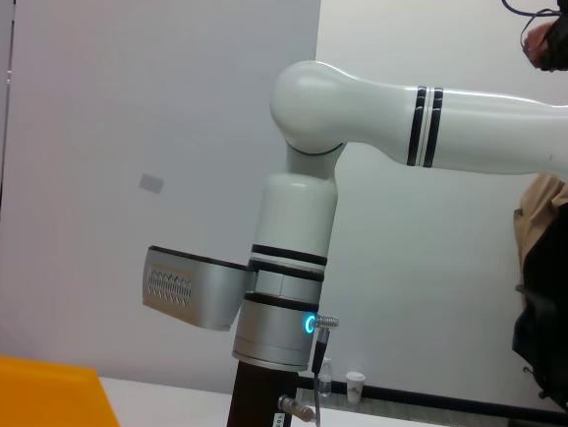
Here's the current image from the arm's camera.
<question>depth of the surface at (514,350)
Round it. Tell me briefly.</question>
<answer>About 236 centimeters.</answer>
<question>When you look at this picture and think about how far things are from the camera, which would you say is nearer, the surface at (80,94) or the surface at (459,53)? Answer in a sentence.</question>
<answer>The surface at (80,94) is nearer.</answer>
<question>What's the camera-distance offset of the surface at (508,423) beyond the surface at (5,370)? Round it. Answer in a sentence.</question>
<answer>My estimate is 218 centimeters.</answer>
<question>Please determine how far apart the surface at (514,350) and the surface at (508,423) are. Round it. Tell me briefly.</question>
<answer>Straight line: 50 centimeters.</answer>
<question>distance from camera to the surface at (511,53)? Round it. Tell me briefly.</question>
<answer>Around 236 centimeters.</answer>
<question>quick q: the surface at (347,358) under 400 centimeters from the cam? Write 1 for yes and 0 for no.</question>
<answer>1</answer>
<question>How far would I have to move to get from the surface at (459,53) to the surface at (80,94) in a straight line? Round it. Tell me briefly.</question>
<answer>Estimated: 191 centimeters.</answer>
